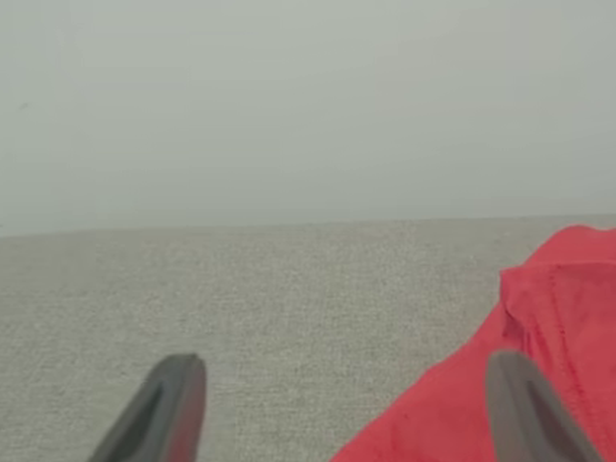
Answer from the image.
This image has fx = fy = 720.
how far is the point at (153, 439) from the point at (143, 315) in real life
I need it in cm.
29.9 cm.
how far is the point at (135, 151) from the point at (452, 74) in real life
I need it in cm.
28.9 cm.
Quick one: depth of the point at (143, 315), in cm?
37.6 cm.
